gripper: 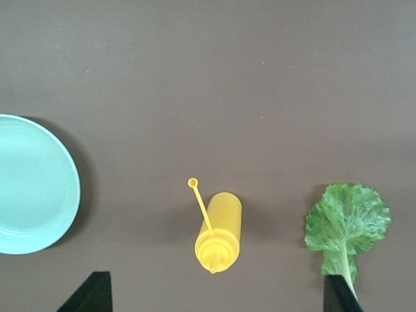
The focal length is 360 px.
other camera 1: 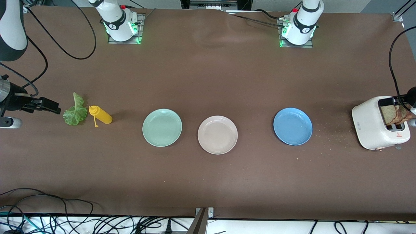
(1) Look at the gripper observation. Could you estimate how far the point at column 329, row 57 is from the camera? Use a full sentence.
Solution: Along the camera's viewing axis, the point at column 329, row 57 is 46.8 cm out.
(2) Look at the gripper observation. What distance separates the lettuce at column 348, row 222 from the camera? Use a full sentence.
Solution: The lettuce at column 348, row 222 appears at a camera distance of 48.6 cm.
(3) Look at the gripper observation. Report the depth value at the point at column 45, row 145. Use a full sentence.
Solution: The distance between the lens and the point at column 45, row 145 is 52.6 cm.
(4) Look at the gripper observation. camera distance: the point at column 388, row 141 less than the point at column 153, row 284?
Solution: yep
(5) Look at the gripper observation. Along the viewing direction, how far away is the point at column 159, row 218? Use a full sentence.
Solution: Along the camera's viewing axis, the point at column 159, row 218 is 53.7 cm out.
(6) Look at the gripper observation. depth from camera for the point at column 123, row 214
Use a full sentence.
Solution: The z-distance from the camera to the point at column 123, row 214 is 54.3 cm.
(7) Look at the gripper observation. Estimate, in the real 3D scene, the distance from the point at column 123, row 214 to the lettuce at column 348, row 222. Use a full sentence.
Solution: In the real scene, the point at column 123, row 214 and the lettuce at column 348, row 222 are separated by 32.1 cm, point to point.
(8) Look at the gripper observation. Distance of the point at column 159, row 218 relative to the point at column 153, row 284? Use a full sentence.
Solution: The real-world distance between the point at column 153, row 284 and the point at column 159, row 218 is approximately 10.5 cm.
